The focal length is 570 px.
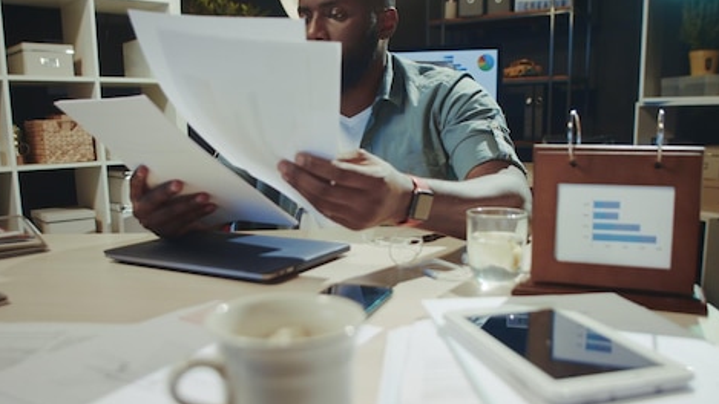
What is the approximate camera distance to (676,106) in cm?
314

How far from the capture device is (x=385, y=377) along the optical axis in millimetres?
530

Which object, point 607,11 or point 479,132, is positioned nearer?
point 479,132

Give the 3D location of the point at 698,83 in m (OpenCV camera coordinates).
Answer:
(1.68, -0.59, 2.82)

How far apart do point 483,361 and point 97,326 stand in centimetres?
45

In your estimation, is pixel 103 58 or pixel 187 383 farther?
pixel 103 58

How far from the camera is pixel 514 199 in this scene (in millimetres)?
1143

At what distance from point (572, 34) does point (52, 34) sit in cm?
290

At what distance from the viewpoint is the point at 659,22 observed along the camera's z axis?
2970 mm

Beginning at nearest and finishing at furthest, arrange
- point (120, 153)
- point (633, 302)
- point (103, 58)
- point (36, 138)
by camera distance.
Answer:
point (633, 302) < point (120, 153) < point (36, 138) < point (103, 58)

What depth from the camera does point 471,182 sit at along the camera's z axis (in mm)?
1138

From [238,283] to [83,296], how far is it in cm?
21

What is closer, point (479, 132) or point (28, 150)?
point (479, 132)

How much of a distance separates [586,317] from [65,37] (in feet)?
10.1

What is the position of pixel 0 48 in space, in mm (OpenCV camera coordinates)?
(-1527, -655, 2502)

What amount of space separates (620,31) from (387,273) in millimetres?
3369

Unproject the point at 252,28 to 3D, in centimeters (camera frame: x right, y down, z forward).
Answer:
(-13, -22, 72)

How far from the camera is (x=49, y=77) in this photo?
2624 millimetres

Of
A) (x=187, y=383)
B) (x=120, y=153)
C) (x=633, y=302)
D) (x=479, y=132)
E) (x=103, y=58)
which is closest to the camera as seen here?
(x=187, y=383)

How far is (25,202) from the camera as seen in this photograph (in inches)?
119

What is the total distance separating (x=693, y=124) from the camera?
10.6ft

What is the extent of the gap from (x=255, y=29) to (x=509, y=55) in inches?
141

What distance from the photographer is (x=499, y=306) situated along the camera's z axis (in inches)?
26.2
